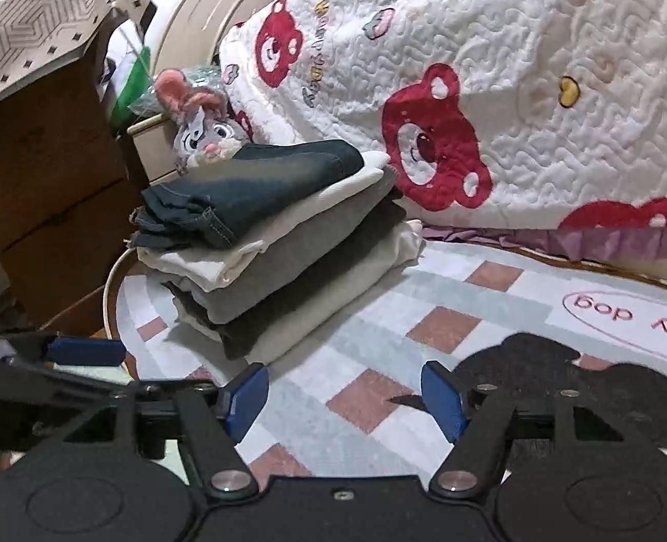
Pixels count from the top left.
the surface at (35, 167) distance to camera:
0.580 meters
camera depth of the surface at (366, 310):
0.526 meters
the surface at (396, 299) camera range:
0.530 meters
